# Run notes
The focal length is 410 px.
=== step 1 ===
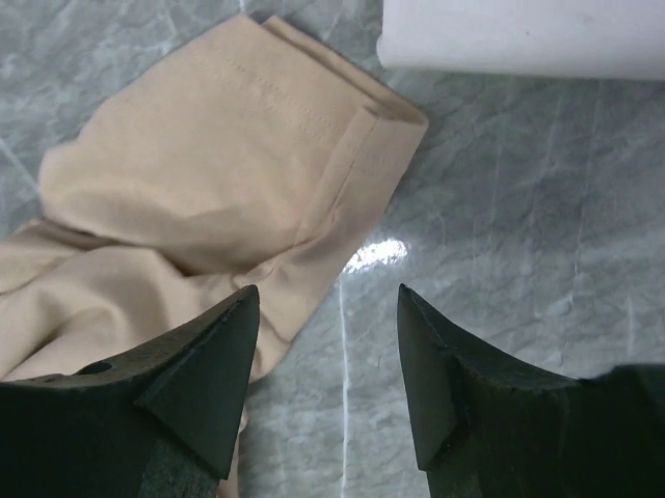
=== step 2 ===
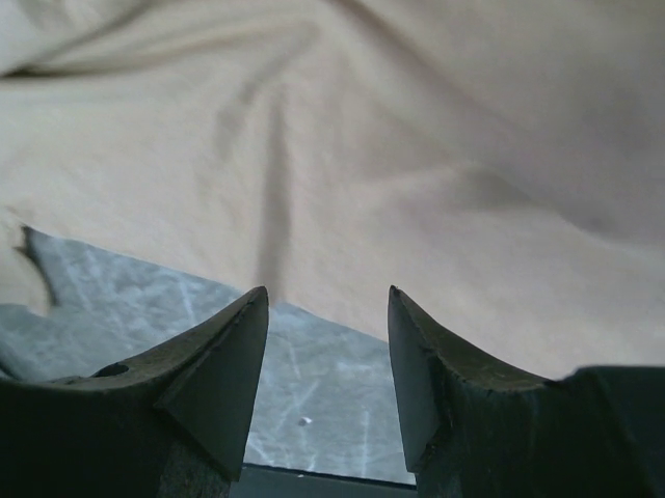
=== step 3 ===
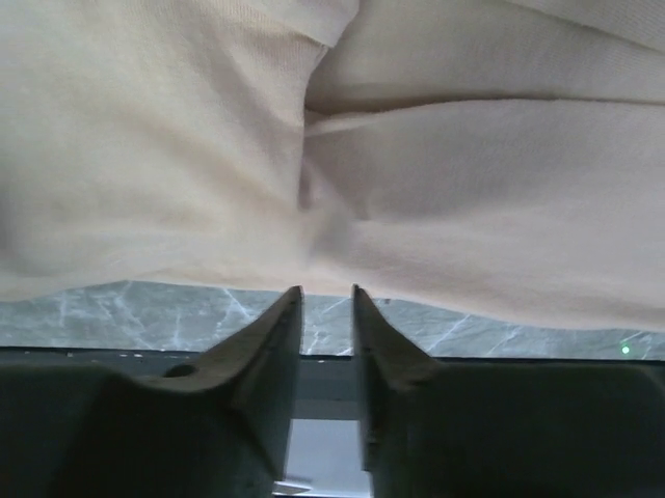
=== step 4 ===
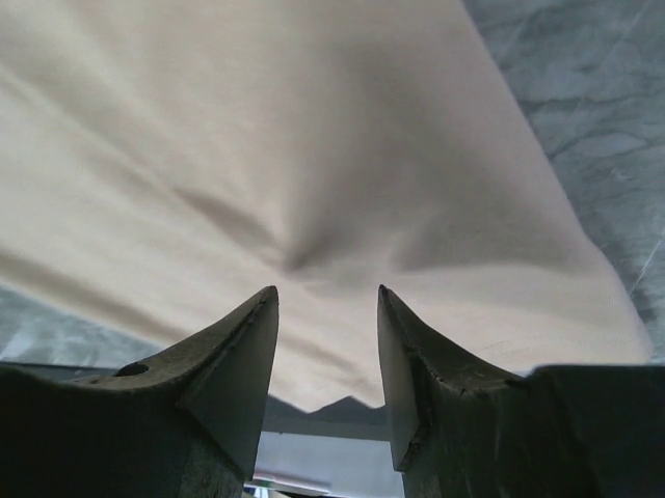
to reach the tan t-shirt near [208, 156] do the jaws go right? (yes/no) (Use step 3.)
no
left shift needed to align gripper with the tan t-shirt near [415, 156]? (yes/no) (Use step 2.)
no
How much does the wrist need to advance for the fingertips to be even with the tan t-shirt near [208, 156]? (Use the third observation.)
0.040 meters
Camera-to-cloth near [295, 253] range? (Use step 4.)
0.155 meters
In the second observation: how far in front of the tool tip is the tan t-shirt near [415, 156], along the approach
0.055 meters
